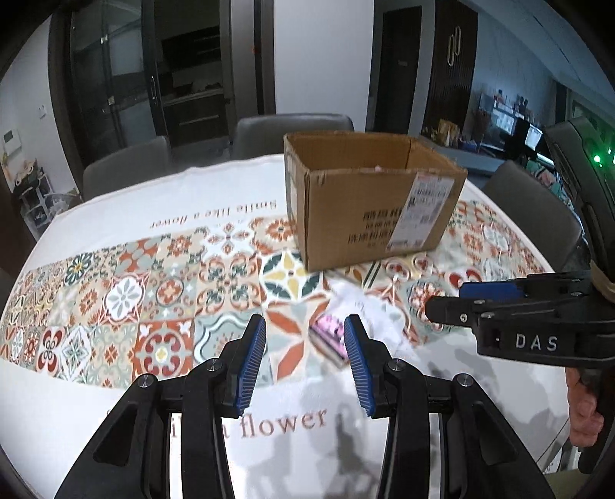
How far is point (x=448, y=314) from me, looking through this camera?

Point (x=448, y=314) sits about 13.0cm away.

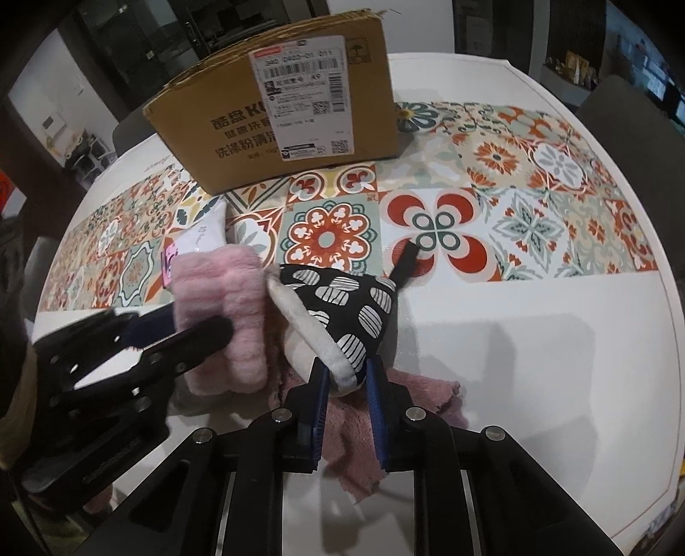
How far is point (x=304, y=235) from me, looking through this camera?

Point (x=304, y=235) sits about 22.8cm away.

